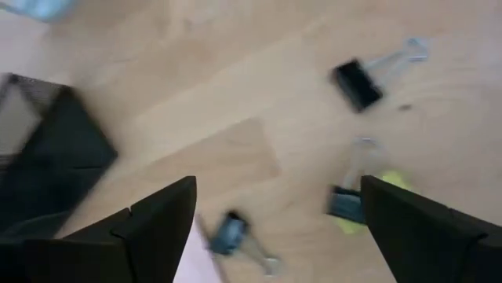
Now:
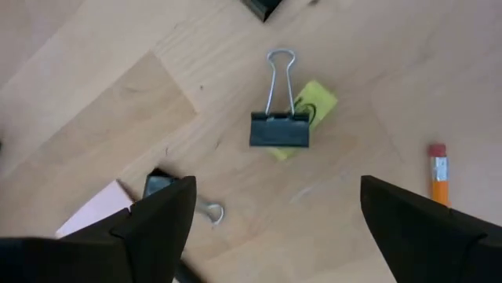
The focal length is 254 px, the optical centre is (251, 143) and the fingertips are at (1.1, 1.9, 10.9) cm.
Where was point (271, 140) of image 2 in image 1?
[345, 214]
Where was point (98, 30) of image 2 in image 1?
[222, 92]
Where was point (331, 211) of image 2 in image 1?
out of view
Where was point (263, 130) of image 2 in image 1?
[339, 202]
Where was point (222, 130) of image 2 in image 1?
[297, 193]
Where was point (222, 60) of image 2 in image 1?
[313, 136]
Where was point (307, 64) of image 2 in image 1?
[388, 155]
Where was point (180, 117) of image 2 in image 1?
[264, 173]
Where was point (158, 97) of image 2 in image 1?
[251, 152]
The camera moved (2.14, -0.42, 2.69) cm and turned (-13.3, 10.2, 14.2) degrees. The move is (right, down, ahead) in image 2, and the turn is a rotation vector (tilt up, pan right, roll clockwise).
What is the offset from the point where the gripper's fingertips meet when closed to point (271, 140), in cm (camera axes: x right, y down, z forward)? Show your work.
Match in image 1: (345, 214)
Lens distortion: small
Without the rotation = (345, 214) rotated by (13.3, -10.2, -14.2) degrees = (301, 134)
Shift in x = 301 − 271 = 30 px
Pixels from centre = 301 − 251 = 50 px
Depth = (focal length × move right − pixels from centre × move ahead) / shift = (254 × 2.14 − 50 × 2.69) / 30 = (543.56 − 134.5) / 30 = 409.06 / 30 = 13.6 cm
Right of the camera = (x − centre x) × depth / focal length = (271 − 251) × 13.6 / 254 = 1.1 cm
Down from the camera = (y − centre y) × depth / focal length = (140 − 143) × 13.6 / 254 = -0.2 cm
Offset = (right, down, depth) − fingertips = (1.1, -0.2, 13.6) − (1.1, 1.9, 10.9) = (0.0, -2.1, 2.7) cm
If I closed now, would that point be between the fingertips? no
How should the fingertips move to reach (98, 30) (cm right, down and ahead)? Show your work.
Match in image 1: (222, 92)
Lens distortion: small
Without the rotation = (222, 92) rotated by (13.3, -10.2, -14.2) degrees = (150, 39)
Shift in x = 150 − 98 = 52 px
Pixels from centre = 150 − 251 = -101 px
Depth = (focal length × move right − pixels from centre × move ahead) / shift = (254 × 2.14 − (-101) × 2.69) / 52 = (543.56 − (-271.69)) / 52 = 815.25 / 52 = 15.7 cm
Right of the camera ≈ -9.6 cm
Down from the camera ≈ -7.1 cm
Offset = (right, down, depth) − fingertips = (-9.6, -7.1, 15.7) − (1.1, 1.9, 10.9) = (-10.7, -9.0, 4.8) cm
If I closed now, would that point be between the fingertips? no
